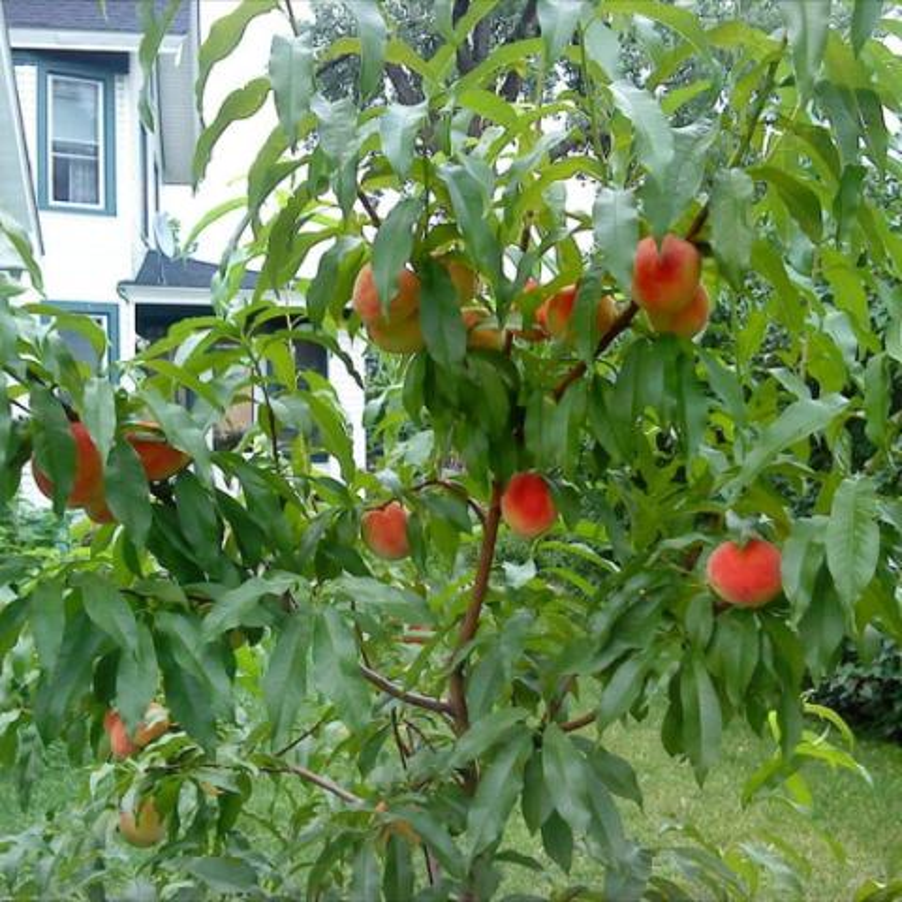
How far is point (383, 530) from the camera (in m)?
1.426
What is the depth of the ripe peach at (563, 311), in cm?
122.7
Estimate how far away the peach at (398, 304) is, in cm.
116.9
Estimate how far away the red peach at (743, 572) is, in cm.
113.0
